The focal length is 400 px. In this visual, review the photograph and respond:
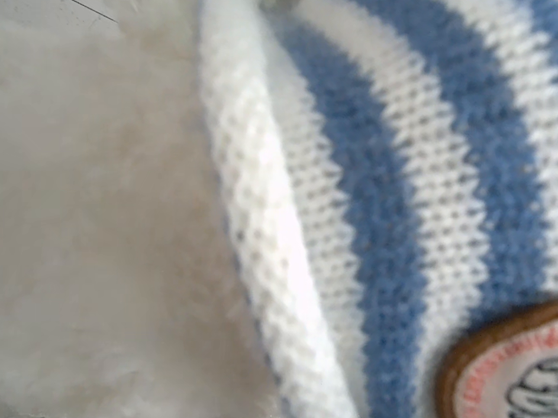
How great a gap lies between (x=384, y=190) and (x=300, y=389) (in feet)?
0.09

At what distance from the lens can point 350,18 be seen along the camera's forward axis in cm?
6.0

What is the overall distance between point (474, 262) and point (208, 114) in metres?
0.04

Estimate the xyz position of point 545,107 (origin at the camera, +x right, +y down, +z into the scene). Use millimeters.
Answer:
(33, -12, 44)

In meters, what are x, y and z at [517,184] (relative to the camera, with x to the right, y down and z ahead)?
(0.030, -0.003, 0.045)

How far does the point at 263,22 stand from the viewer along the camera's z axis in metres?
0.07

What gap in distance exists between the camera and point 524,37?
46 millimetres

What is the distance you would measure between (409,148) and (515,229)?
0.02 meters

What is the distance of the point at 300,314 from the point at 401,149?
0.02 m

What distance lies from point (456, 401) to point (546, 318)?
0.053 ft

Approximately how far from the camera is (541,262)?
45 mm

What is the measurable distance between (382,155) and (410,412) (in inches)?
1.33

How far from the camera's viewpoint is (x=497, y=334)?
4.6cm

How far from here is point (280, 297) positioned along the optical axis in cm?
5.1

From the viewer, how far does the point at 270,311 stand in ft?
0.17

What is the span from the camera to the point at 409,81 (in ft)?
0.16

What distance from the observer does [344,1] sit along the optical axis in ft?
0.21

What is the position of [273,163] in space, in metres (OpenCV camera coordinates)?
(0.000, -0.005, 0.051)
